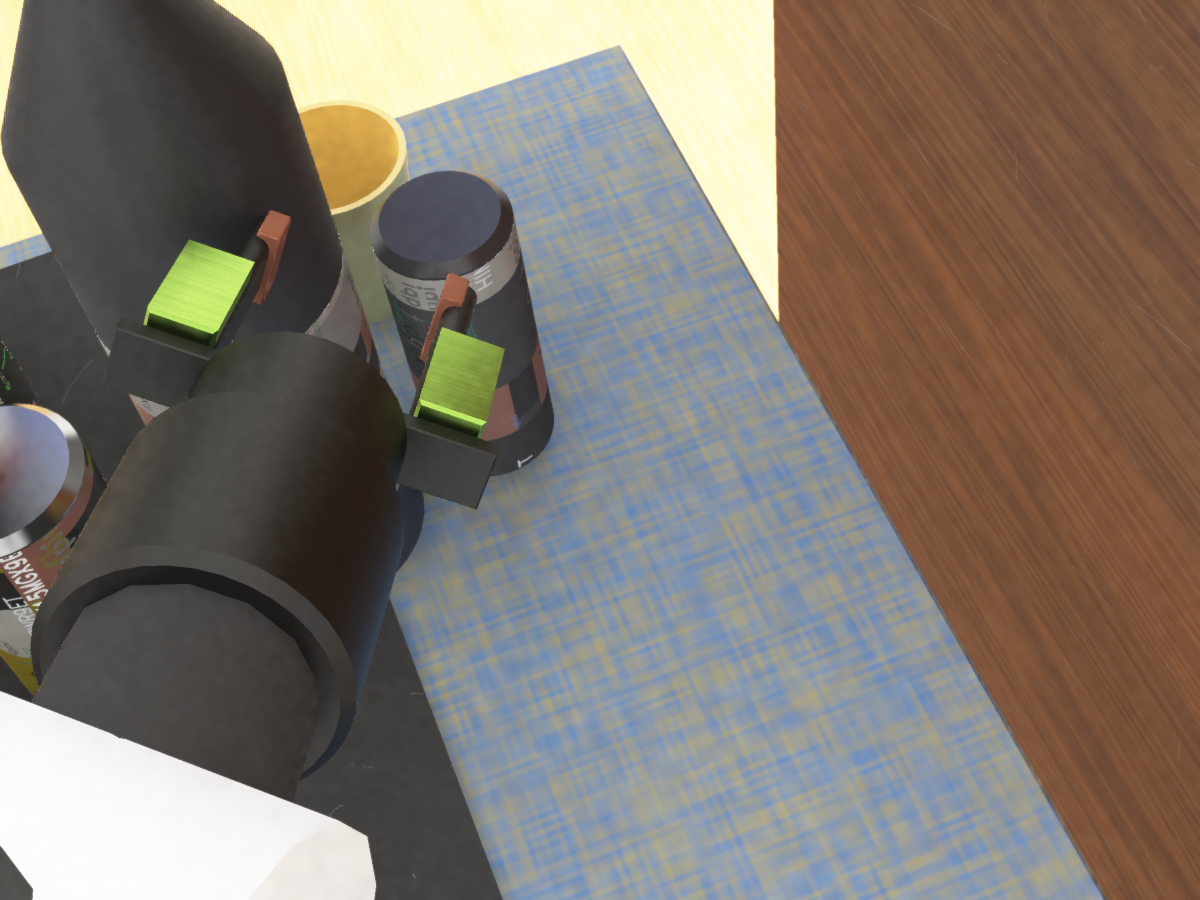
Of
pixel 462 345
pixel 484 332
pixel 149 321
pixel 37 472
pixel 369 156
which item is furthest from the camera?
pixel 369 156

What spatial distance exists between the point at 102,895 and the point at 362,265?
1.579 ft

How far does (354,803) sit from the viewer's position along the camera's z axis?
63.3cm

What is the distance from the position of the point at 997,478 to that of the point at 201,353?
0.471 meters

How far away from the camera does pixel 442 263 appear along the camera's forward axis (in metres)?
0.606

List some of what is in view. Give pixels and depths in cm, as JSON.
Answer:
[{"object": "can", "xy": [484, 253], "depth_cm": 60.9}]

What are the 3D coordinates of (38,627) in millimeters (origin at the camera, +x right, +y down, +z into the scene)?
(-119, 38, 362)

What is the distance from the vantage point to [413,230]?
61.6 centimetres

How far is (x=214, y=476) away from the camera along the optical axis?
1.212 feet

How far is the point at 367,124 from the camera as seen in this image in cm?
73.7

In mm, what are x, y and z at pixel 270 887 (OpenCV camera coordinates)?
(-54, 72, 280)

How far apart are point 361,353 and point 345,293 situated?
29mm

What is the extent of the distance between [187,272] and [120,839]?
21.8 centimetres

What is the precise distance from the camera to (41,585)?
587 mm

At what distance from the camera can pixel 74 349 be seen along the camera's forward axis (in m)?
0.774

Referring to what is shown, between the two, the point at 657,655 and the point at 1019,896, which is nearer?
the point at 1019,896

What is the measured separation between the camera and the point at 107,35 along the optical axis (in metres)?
0.470

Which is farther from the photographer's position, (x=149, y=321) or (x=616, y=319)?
(x=616, y=319)
